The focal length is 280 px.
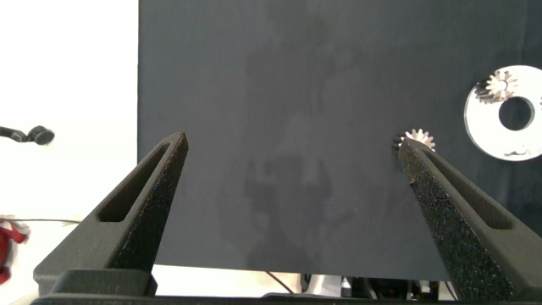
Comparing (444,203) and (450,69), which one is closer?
(444,203)

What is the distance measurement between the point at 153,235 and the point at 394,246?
0.432 m

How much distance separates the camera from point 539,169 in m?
0.412

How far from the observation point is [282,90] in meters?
0.435

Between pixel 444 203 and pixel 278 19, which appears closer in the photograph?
pixel 444 203

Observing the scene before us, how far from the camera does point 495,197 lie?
418mm

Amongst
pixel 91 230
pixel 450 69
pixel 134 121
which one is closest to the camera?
pixel 91 230

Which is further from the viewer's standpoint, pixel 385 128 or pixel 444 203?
pixel 385 128

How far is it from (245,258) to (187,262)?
0.317ft

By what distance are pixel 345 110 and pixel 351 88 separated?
3.5 centimetres

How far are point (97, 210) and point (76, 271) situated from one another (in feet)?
0.073

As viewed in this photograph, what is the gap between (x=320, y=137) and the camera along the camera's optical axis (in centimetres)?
43.4

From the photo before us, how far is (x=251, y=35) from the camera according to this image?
43.5cm

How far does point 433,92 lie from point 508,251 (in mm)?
414

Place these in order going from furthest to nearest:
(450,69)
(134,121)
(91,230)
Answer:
1. (134,121)
2. (450,69)
3. (91,230)

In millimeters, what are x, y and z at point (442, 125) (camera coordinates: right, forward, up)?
(265, 421, 41)

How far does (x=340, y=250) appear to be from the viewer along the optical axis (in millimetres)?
436

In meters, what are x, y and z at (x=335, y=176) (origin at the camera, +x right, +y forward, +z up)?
(0.102, 0.434, -0.039)

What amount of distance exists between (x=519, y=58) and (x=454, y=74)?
0.095m

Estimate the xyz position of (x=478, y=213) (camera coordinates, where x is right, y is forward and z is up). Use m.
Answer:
(0.068, 0.089, -0.020)

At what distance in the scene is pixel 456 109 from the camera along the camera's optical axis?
0.419 m

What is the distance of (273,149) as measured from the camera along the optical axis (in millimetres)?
439

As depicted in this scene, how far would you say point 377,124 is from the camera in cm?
42.7
